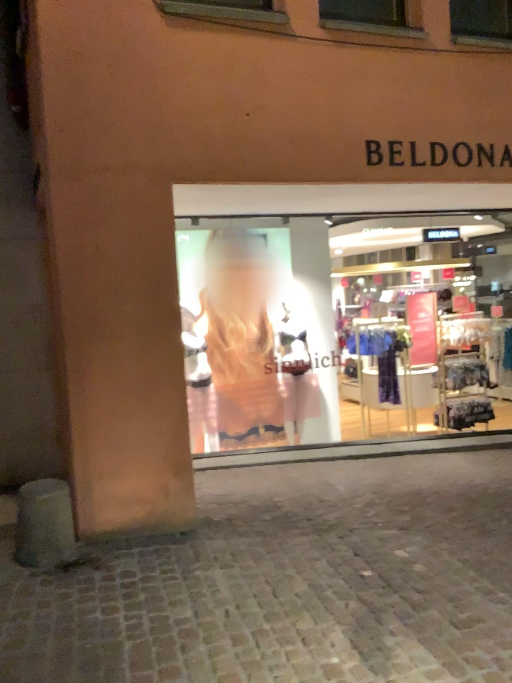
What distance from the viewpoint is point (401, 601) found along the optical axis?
10.0ft

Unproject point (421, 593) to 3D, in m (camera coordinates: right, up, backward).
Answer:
(0.84, -1.28, -3.16)

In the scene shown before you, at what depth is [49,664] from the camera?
8.06 feet

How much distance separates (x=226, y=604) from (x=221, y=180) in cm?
249

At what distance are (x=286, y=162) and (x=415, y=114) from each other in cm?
113

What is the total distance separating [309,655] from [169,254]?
7.72 ft

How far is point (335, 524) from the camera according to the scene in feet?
13.3

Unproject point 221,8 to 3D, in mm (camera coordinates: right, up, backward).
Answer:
(-220, 2102, -3828)

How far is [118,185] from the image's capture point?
3.68 m

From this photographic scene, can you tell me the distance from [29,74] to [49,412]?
7.98ft

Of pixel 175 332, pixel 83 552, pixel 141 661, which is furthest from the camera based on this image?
pixel 175 332

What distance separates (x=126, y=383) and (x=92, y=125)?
1551 millimetres

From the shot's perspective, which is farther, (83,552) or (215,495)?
(215,495)

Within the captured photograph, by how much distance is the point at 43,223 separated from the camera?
364 cm

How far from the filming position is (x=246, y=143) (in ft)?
13.1

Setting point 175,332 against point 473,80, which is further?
point 473,80

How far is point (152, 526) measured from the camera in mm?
3840

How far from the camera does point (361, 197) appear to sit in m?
4.57

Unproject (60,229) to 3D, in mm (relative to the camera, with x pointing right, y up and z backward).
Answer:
(-1134, 653, -3539)

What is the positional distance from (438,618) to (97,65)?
3508 millimetres

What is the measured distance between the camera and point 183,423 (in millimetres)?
3927

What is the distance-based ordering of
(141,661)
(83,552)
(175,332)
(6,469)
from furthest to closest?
1. (6,469)
2. (175,332)
3. (83,552)
4. (141,661)

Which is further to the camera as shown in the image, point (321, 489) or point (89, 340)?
point (321, 489)
